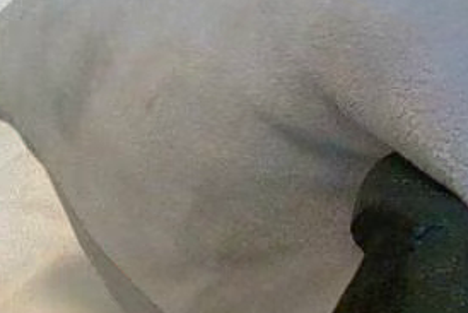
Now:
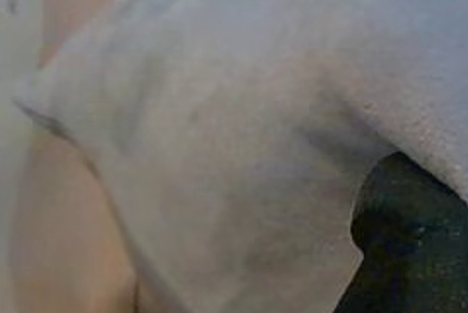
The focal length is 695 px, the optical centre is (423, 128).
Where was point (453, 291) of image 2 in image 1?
on the gripper
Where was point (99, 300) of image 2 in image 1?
out of view
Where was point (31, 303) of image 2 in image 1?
out of view
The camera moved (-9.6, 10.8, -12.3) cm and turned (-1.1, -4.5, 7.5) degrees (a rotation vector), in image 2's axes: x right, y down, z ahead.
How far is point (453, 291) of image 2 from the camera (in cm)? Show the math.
Same point in image 1: it moves with the camera, so can't triangulate
Depth by eye ≈ 6.6 cm
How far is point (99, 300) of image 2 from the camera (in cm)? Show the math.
Same point in image 1: out of view, so can't triangulate
Depth by eye ≈ 39.5 cm
